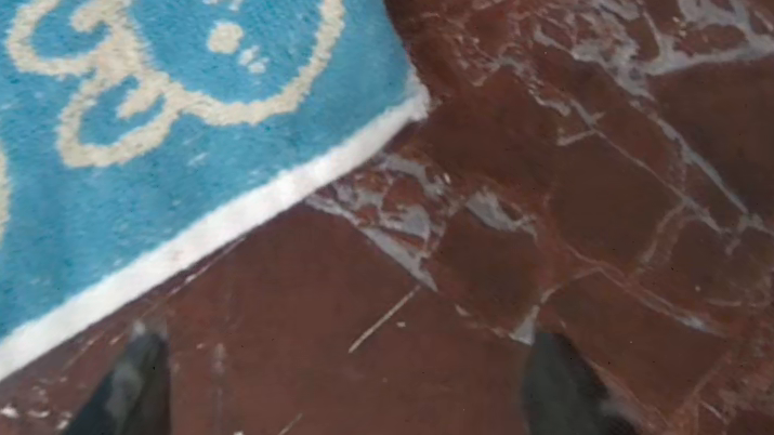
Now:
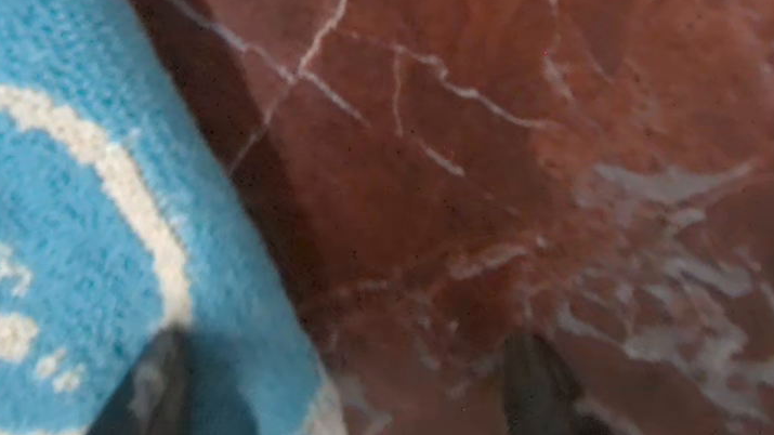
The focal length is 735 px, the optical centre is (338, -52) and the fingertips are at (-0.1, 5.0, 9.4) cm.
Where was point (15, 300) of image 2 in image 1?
[231, 12]
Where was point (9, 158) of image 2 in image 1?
out of view
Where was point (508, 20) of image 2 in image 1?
out of view
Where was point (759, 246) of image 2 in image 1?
out of view
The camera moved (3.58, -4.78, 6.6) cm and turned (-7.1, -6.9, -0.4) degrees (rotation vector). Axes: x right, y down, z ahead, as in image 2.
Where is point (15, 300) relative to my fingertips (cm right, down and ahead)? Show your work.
In image 1: (231, 12)
Lens distortion: small
Without the rotation = (231, 12) rotated by (7.1, 6.9, 0.4) degrees = (320, -80)
Parallax in y = -80 − 300 = -380 px
Pixels from centre = -80 − (-52) = -28 px
Depth = (focal length × move down − pixels from centre × move ahead) / parallax = (735 × (-4.78) − (-28) × 6.6) / (-380) = (-3513.3 − (-184.8)) / (-380) = -3328.5 / (-380) = 8.8 cm
Right of the camera ≈ -3.8 cm
Down from the camera ≈ 3.9 cm
From the fingertips = (right, down, depth) − fingertips = (-3.8, 3.9, 8.8) − (-0.1, 5.0, 9.4) = (-3.7, -1.1, -0.6) cm
Would the fingertips close on that exact spot? maybe
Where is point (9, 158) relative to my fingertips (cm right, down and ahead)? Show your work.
In image 1: out of view, so can't triangulate
Depth by eye ≈ 8.5 cm
Right of the camera = (x − centre x) × depth / focal length = (9 − 338) × 8.5 / 735 = -3.8 cm
Down from the camera = (y − centre y) × depth / focal length = (158 − (-52)) × 8.5 / 735 = 2.4 cm
From the fingertips = (right, down, depth) − fingertips = (-3.8, 2.4, 8.5) − (-0.1, 5.0, 9.4) = (-3.7, -2.6, -0.9) cm
Would the fingertips close on that exact spot? no
